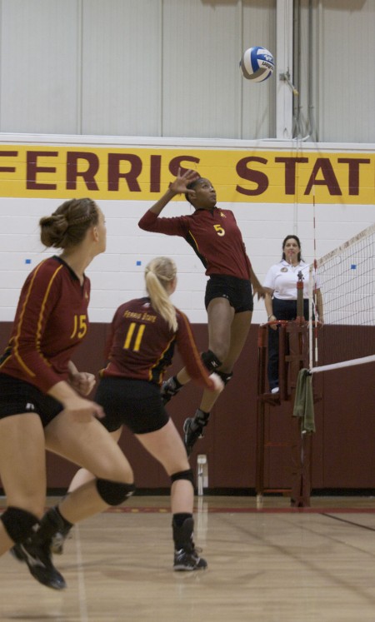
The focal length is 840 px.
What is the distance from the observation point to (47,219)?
383 centimetres

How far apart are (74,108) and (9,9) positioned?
1735mm

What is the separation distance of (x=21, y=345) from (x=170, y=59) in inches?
377

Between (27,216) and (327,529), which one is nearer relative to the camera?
(327,529)

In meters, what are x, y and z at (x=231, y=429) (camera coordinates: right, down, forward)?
(0.59, 1.59, 11.23)

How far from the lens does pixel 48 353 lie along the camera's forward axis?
3674 mm

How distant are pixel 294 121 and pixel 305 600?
9254mm

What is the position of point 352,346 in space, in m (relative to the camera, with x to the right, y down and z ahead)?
(2.21, 0.48, 11.18)

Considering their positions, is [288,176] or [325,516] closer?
[325,516]

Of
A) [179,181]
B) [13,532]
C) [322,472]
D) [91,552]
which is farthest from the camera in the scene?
[322,472]

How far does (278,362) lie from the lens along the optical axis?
10.2 metres

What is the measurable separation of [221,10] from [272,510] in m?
7.44

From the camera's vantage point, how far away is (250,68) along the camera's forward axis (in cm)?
996

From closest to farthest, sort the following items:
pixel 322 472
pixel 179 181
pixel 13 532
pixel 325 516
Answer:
1. pixel 13 532
2. pixel 179 181
3. pixel 325 516
4. pixel 322 472

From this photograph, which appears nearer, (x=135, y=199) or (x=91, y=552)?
(x=91, y=552)

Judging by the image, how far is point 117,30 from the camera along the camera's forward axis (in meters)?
12.2

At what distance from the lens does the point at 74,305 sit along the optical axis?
3.70 meters

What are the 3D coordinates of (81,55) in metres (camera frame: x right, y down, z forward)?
(-1.55, -3.72, 12.16)

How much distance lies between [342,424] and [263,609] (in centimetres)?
774

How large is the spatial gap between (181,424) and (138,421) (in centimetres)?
656

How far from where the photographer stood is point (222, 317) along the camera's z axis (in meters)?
7.16

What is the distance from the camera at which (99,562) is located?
519 centimetres

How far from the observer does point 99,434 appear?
372cm
